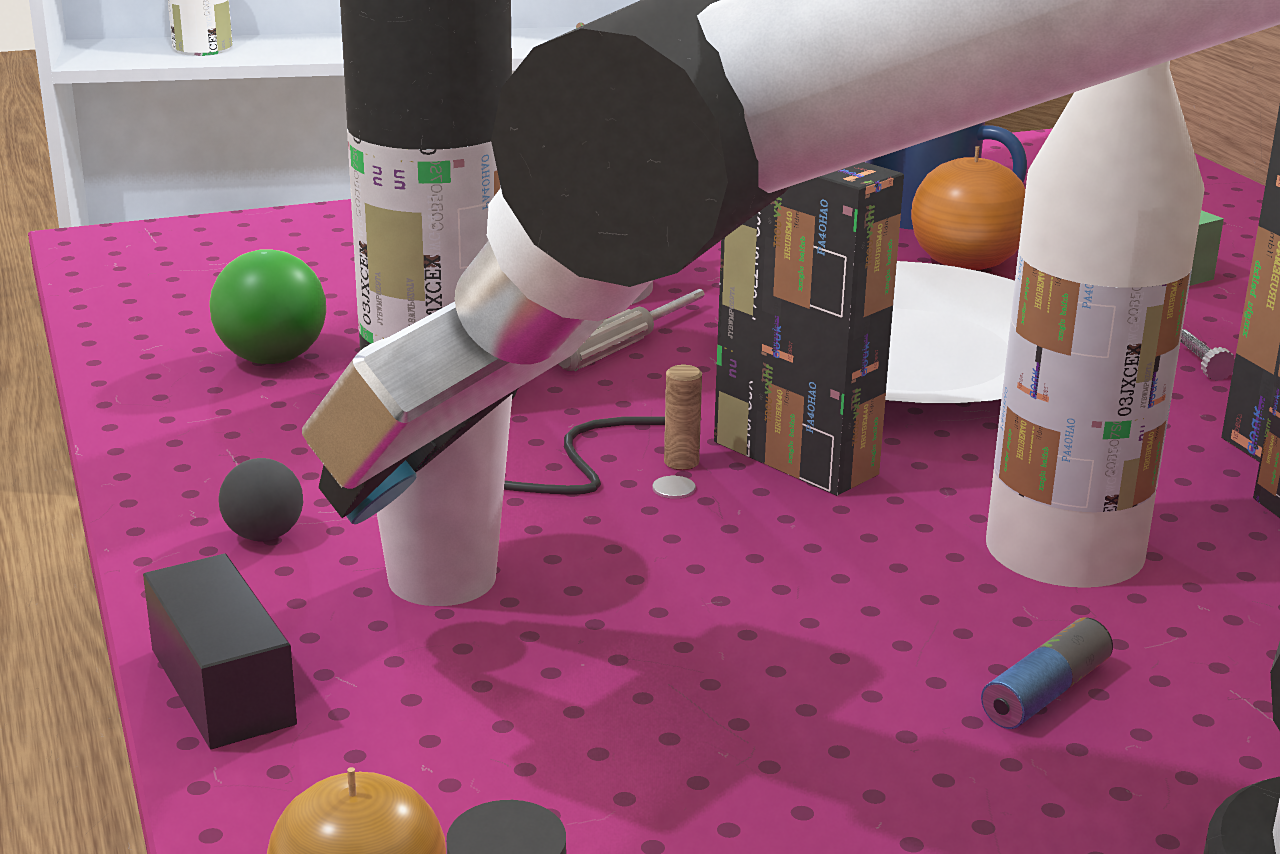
Q1. Hey, how wide's the ball at pixel (260, 499) in centimeters? Roughly is fine.
A1. 4cm.

Q2. Find the distance between the bolt and the camera. In centimeters, please. Roughly is fine.
A2. 104cm.

Q3. Range to the box at pixel (220, 650) in centimeters? Roughly is fine.
A3. 71cm.

Q4. Q: distance between the box at pixel (220, 650) and the bolt at pixel (1211, 359) in centimeters? Roughly is fine.
A4. 62cm.

Q5. Looking at this photo, is the screwdriver at pixel (623, 332) or the ball at pixel (260, 499) farther from where the picture was taken?
A5. The screwdriver.

